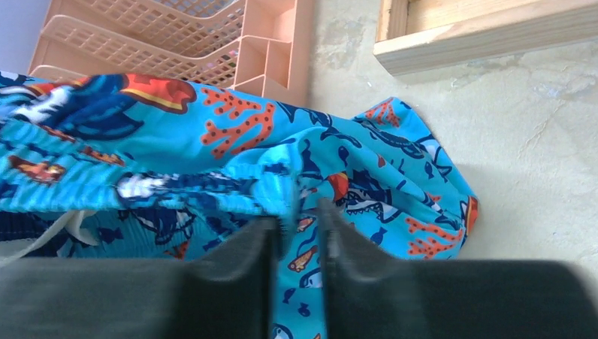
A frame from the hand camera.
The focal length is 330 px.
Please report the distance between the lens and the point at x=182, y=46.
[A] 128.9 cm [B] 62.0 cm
[B] 62.0 cm
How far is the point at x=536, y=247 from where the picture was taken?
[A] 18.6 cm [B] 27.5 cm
[B] 27.5 cm
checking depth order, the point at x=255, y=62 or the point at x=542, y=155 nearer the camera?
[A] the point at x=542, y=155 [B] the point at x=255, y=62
[A] the point at x=542, y=155
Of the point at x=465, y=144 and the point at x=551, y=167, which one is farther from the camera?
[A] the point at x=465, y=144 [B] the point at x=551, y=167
[A] the point at x=465, y=144
